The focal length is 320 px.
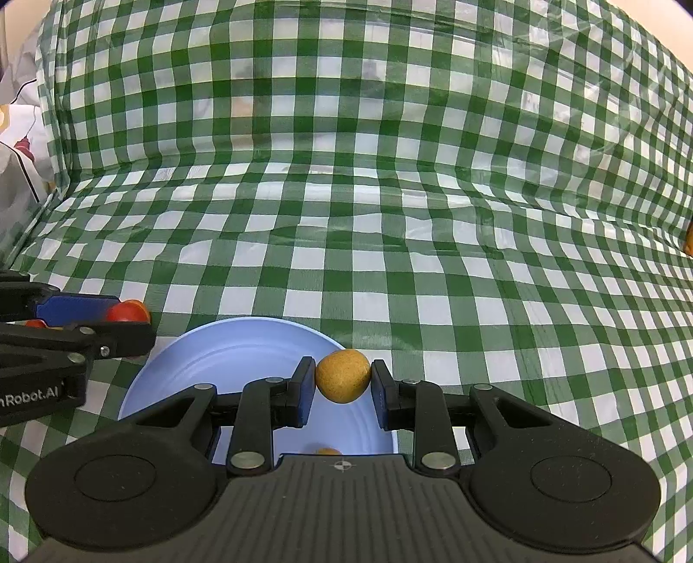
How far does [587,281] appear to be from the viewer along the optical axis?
352mm

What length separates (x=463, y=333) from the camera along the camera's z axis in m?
0.29

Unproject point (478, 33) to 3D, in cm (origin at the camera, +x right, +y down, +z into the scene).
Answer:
(19.3, -36.9, 32.3)

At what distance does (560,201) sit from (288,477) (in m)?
0.60

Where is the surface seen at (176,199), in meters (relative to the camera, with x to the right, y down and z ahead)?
(-0.228, -0.123, 0.387)

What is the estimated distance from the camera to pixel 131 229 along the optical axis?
13.42 inches

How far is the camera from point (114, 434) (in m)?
0.05

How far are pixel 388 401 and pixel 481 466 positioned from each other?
4.7cm

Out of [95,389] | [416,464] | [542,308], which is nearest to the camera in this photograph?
[416,464]

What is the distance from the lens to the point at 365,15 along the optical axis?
32.2cm

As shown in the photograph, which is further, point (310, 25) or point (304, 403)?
point (310, 25)

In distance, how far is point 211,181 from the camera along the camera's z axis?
1.359 feet

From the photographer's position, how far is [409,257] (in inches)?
13.49

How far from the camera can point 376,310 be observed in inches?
11.67

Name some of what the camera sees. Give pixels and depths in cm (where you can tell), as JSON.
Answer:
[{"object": "tomato", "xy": [127, 311]}, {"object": "green-checked cloth", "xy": [390, 243], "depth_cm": 35.4}, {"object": "pale blue plate", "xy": [182, 373], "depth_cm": 23.1}, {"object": "round tan fruit", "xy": [343, 376], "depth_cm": 13.0}]

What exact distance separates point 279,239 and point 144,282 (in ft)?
0.51

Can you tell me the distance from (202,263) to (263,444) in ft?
0.96

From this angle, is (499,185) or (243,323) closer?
(243,323)
